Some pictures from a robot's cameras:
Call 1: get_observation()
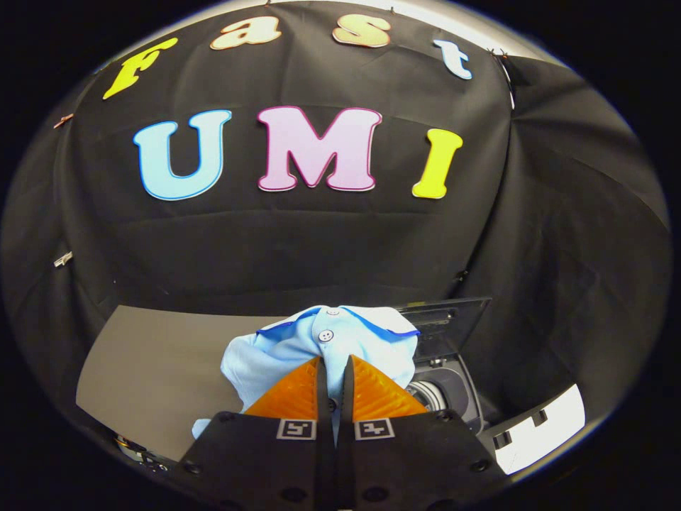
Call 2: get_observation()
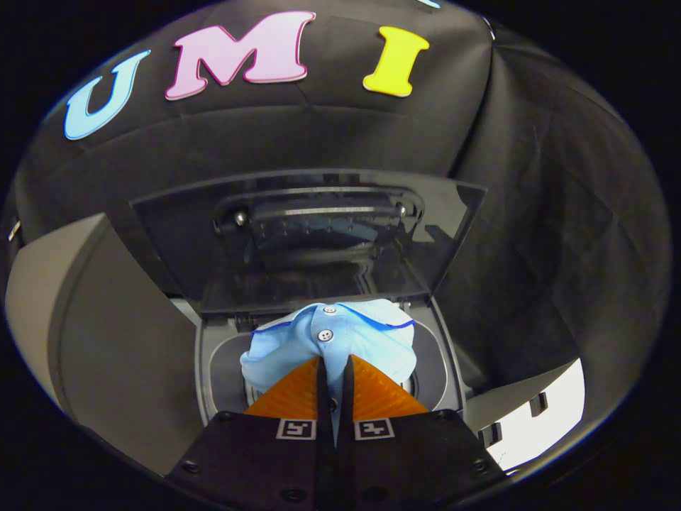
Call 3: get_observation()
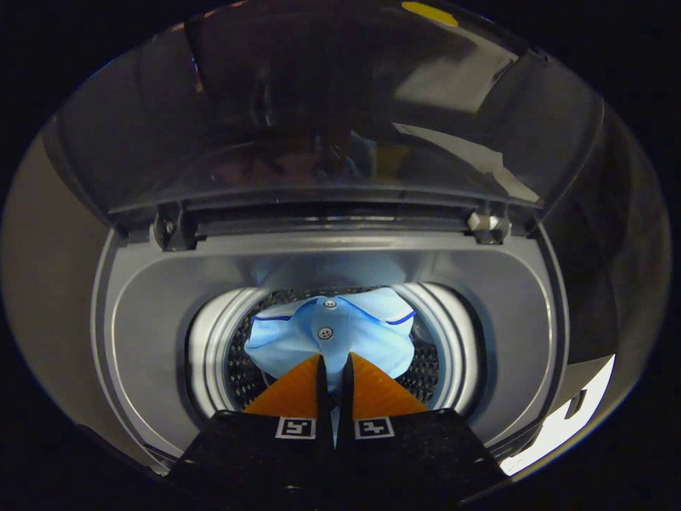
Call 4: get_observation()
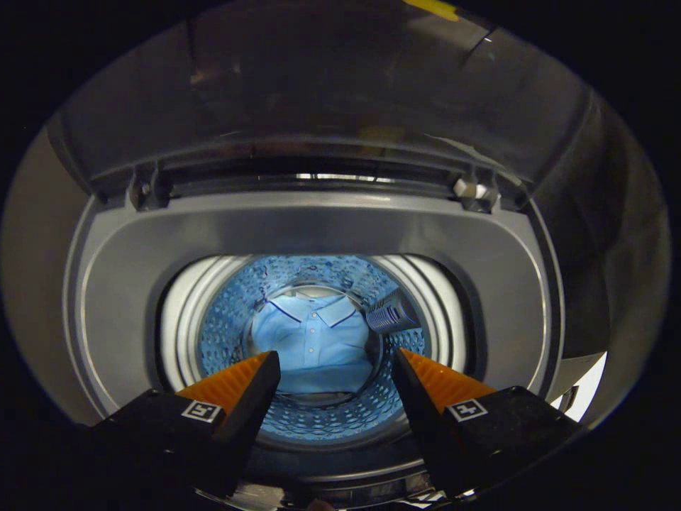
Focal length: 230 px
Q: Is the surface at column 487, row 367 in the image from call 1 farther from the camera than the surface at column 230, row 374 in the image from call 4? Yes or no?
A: yes
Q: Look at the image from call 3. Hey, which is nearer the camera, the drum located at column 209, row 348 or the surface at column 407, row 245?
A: the surface at column 407, row 245
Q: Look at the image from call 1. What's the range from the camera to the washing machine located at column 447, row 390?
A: about 47.1 centimetres
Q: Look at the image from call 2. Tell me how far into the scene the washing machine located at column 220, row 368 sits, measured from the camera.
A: about 24.8 centimetres
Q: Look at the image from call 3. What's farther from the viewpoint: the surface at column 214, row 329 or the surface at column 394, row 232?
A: the surface at column 214, row 329
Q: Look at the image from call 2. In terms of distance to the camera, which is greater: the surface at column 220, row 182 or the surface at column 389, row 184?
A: the surface at column 389, row 184
